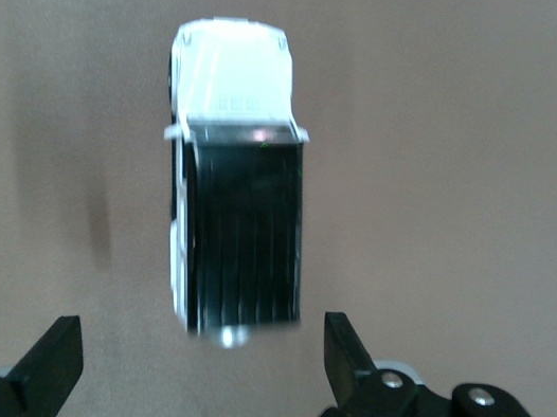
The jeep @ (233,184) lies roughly 6.6 centimetres from the fingertips.
